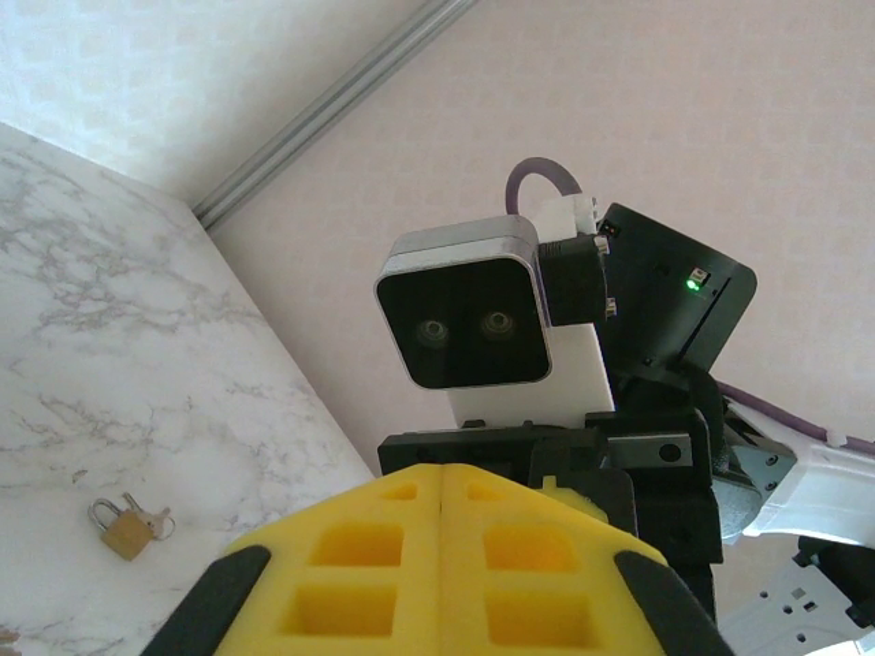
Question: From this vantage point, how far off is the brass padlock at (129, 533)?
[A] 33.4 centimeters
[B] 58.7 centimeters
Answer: A

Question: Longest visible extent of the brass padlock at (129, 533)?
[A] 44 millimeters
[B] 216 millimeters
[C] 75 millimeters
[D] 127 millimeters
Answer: A

